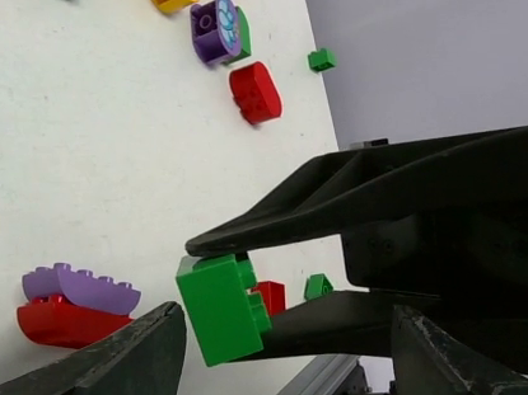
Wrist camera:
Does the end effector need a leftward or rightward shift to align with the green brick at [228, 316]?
Left.
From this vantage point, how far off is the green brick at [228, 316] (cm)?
Roughly 16.0 cm.
